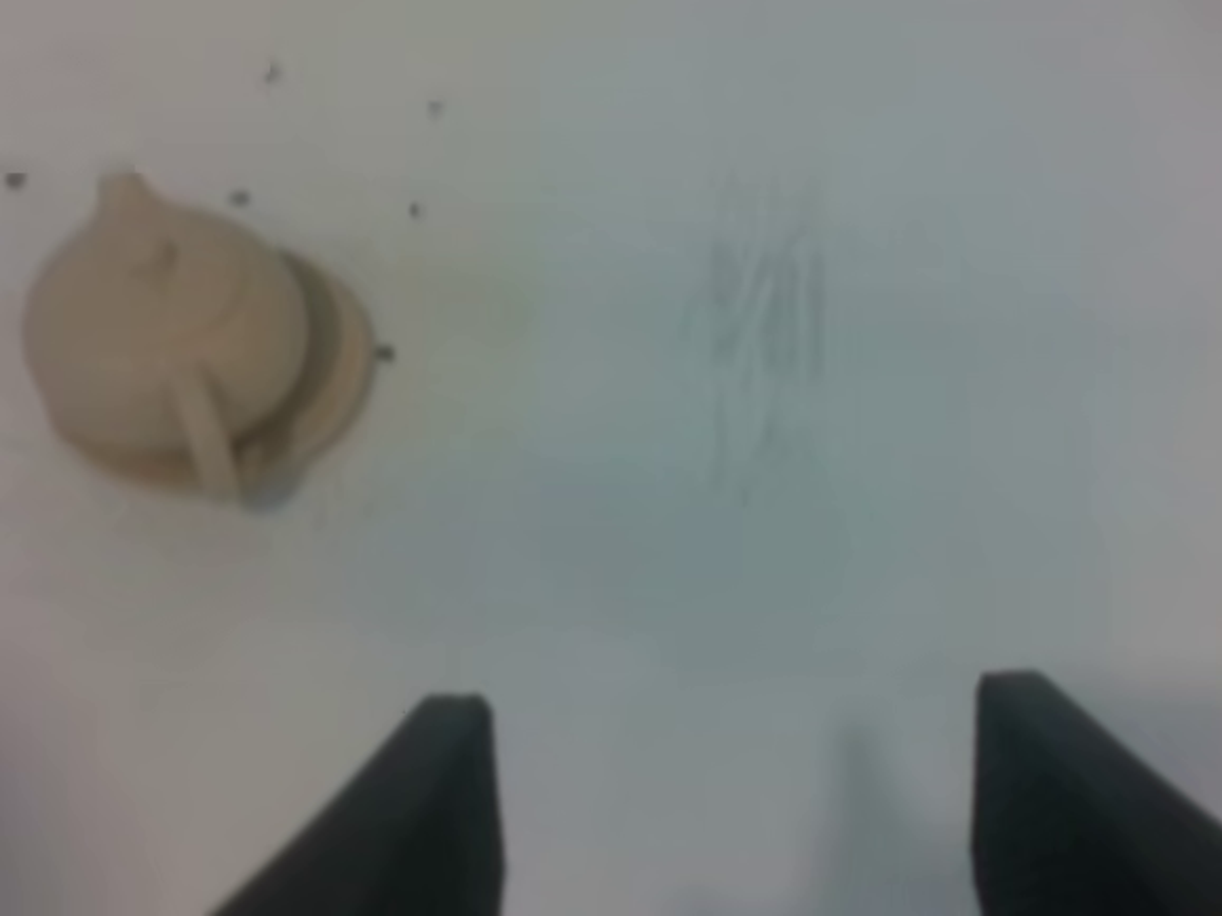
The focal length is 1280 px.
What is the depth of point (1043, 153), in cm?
54.2
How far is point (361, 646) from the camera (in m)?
0.41
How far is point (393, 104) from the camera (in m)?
0.53
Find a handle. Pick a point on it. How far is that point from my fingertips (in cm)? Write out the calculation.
Where the fingertips would meet: pixel (706, 731), depth ≈ 12.0 cm
Handle: pixel (214, 456), depth ≈ 40.4 cm
Ahead = object depth - fingertip depth = 40.4 - 12.0 = 28.4 cm
Right of the fingertips ≈ -14.8 cm
Down from the fingertips ≈ -1.6 cm
Straight-line distance = sqrt(ahead^2 + right^2 + down^2) = sqrt(28.4^2 + (-14.8)^2 + (-1.6)^2) = 32.1 cm
